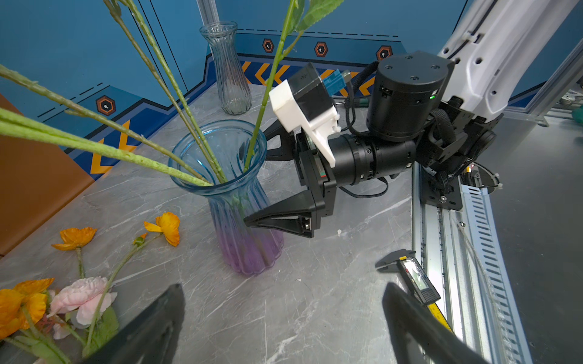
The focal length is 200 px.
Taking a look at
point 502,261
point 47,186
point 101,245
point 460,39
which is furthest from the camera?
point 47,186

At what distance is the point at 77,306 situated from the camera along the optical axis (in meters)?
0.29

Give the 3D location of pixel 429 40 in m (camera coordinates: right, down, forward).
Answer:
(0.400, -0.354, 0.561)

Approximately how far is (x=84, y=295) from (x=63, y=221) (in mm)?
252

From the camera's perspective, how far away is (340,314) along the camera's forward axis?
11.87 inches

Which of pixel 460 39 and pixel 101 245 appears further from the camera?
pixel 101 245

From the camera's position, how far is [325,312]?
304 millimetres

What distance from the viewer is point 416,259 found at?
1.078ft

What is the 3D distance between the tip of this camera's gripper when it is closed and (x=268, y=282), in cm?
26.6

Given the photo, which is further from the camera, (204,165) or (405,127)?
(204,165)

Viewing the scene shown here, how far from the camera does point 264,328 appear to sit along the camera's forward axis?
0.30 m

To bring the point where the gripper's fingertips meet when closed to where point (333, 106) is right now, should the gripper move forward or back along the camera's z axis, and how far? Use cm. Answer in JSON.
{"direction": "forward", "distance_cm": 8.3}

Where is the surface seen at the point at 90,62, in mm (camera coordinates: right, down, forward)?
(-454, -255, 478)

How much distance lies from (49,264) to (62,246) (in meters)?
0.05

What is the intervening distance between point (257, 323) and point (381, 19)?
74.2 centimetres

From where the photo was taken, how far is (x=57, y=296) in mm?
292

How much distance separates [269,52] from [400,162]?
69.2cm

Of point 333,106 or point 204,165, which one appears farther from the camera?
point 204,165

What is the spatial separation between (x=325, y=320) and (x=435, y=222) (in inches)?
10.49

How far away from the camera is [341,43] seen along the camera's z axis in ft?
2.12

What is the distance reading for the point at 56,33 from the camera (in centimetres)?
41.7

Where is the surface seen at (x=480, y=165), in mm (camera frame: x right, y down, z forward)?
(432, -27, 447)

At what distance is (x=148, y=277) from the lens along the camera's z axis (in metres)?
0.35

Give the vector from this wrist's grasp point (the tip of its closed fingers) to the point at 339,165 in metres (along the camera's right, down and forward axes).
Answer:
(0.063, -0.065, 0.134)

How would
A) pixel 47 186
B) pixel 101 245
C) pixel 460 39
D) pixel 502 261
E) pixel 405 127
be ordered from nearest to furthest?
1. pixel 405 127
2. pixel 460 39
3. pixel 502 261
4. pixel 101 245
5. pixel 47 186

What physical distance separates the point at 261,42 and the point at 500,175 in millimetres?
778

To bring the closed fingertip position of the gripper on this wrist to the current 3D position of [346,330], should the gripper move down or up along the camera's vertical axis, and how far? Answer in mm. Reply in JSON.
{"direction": "down", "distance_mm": 151}
